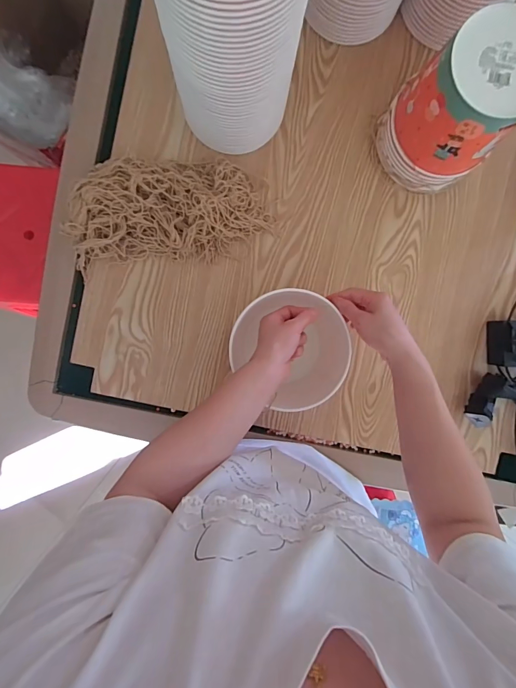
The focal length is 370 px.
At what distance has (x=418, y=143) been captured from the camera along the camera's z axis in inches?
20.85

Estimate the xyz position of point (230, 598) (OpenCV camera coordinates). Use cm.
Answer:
(-1.8, 16.7, 24.4)

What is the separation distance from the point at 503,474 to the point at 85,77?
3.235 feet

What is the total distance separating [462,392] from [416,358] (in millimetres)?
288

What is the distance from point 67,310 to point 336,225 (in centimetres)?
47.3

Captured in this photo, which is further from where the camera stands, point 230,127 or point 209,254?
point 209,254

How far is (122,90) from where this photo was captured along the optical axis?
604mm

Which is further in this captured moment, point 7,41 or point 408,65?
point 7,41

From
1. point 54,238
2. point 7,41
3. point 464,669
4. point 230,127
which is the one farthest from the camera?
point 7,41

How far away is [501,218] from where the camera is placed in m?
0.635

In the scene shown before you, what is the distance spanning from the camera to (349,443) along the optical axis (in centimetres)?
65.1

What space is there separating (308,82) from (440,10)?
21.0cm

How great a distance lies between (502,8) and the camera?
1.410 ft

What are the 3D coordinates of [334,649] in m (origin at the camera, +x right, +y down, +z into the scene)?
(0.048, 0.191, 0.232)

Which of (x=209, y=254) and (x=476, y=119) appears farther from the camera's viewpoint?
(x=209, y=254)

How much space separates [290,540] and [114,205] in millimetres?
506

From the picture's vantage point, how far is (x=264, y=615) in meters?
0.241

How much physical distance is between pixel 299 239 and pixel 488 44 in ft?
1.076

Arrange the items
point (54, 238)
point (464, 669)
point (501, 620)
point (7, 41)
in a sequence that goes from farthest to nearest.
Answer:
1. point (7, 41)
2. point (54, 238)
3. point (501, 620)
4. point (464, 669)

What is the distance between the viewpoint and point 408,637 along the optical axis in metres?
0.248

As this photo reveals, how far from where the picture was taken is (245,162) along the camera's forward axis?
0.608m

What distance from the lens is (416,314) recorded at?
64.2 cm

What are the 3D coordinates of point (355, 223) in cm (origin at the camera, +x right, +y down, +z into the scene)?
(16.4, -20.2, 62.8)
